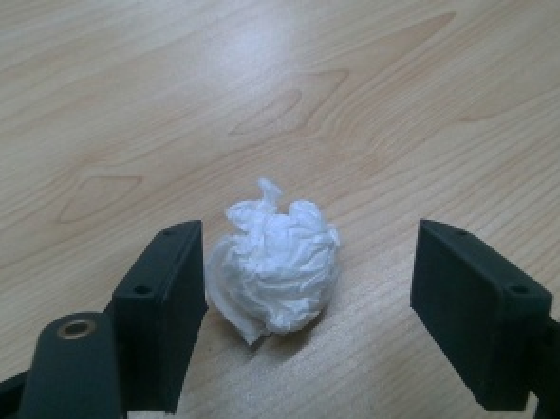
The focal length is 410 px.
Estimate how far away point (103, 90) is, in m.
0.174
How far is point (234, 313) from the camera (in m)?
0.093
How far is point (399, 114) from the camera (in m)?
0.167
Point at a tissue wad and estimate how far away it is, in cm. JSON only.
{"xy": [276, 264], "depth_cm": 10.1}
